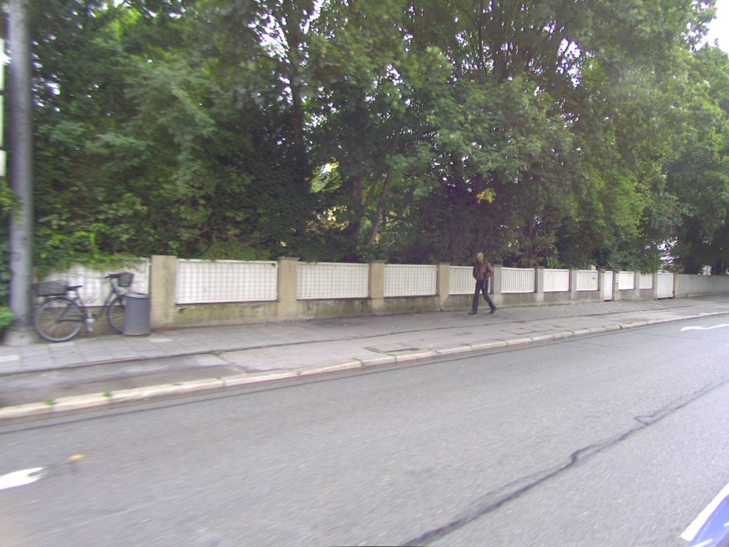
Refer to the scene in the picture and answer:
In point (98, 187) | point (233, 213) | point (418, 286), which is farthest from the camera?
point (418, 286)

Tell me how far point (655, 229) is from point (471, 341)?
19181mm

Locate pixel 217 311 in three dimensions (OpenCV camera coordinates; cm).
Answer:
(-318, 79, 991)

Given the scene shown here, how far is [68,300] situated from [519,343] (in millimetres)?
8814

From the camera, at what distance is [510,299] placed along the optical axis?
54.0 ft

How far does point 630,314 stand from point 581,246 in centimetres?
534

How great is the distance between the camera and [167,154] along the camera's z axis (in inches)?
348

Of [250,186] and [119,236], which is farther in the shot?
[250,186]

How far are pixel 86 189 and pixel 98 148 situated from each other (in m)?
0.80

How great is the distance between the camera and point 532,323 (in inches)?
500

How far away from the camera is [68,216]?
8444mm

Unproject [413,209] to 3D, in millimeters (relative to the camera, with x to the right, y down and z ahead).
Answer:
(1537, -1912, 14019)

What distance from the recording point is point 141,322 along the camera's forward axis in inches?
328

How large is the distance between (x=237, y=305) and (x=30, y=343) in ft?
12.3

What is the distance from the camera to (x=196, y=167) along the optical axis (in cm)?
814

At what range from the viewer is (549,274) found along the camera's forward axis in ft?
60.3

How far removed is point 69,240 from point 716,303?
28.5 meters

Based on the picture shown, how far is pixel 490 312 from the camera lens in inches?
555

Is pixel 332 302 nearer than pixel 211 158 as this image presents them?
No

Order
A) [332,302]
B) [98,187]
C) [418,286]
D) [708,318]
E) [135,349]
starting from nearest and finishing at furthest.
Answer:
1. [135,349]
2. [98,187]
3. [332,302]
4. [418,286]
5. [708,318]

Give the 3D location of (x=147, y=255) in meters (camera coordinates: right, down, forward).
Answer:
(-4.26, -0.34, 9.05)

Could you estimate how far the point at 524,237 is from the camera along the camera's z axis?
54.5ft

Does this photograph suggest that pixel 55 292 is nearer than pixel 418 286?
Yes
